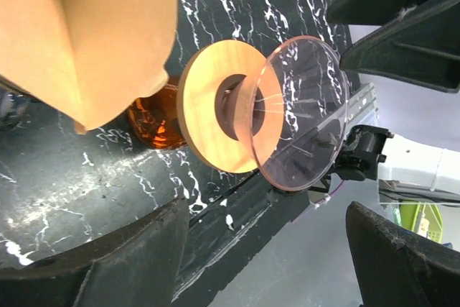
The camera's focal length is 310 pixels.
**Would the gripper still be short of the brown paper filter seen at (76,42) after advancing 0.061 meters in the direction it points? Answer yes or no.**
yes

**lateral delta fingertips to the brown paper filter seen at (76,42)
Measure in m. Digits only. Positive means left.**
0.116

